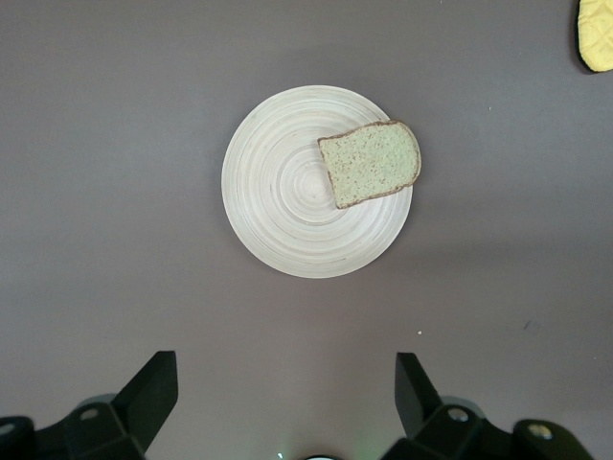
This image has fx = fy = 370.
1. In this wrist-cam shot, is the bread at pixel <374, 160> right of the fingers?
yep
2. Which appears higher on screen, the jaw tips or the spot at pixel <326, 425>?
the jaw tips
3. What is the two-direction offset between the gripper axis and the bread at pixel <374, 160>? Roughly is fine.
11 cm to the right / 14 cm up
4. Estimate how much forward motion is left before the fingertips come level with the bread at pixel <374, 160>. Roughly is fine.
41 cm
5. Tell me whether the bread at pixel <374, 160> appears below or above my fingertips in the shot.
above
